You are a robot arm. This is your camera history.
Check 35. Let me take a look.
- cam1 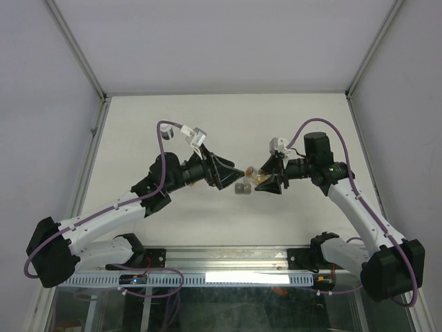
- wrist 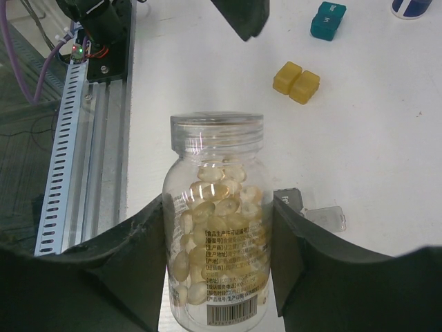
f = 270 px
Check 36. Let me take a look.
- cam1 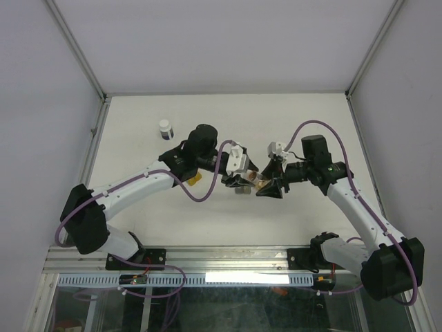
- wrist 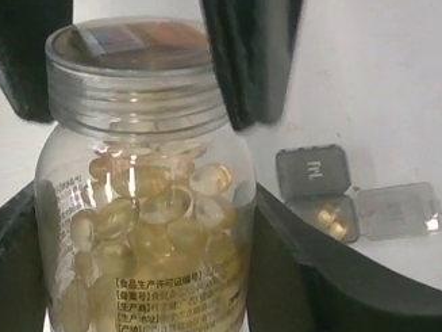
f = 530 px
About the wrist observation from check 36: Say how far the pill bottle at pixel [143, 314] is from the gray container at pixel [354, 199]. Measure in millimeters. 236 millimeters.
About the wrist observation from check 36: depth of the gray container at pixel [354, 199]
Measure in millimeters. 325 millimeters.
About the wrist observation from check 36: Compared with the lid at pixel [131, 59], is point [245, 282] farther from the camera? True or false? True.
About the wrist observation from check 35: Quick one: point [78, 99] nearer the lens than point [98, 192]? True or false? False.
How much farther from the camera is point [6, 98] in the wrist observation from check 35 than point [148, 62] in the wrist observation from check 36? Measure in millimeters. 1010 millimeters.
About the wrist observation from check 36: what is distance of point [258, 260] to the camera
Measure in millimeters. 122 millimeters.
